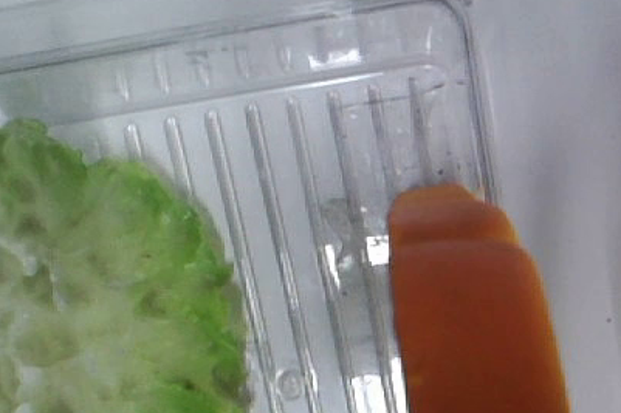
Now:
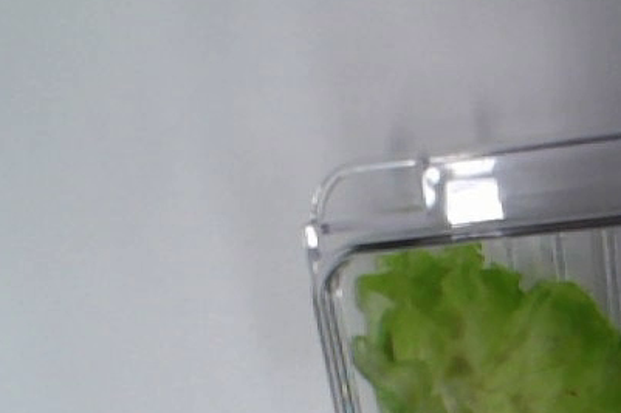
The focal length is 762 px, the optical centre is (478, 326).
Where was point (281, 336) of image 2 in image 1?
out of view
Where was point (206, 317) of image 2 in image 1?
out of view
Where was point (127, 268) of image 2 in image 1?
out of view
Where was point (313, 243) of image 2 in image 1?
out of view
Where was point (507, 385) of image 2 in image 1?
[82, 247]
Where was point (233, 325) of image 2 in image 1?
out of view
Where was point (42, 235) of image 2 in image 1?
out of view
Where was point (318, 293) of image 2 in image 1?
out of view
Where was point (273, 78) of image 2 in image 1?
out of view
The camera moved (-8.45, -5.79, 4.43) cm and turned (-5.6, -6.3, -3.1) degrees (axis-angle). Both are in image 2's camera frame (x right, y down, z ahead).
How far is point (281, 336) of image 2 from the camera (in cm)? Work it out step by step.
Same point in image 1: out of view, so can't triangulate
Depth ≈ 17.8 cm
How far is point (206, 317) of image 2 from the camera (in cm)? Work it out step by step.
Same point in image 1: out of view, so can't triangulate
Depth ≈ 17.8 cm
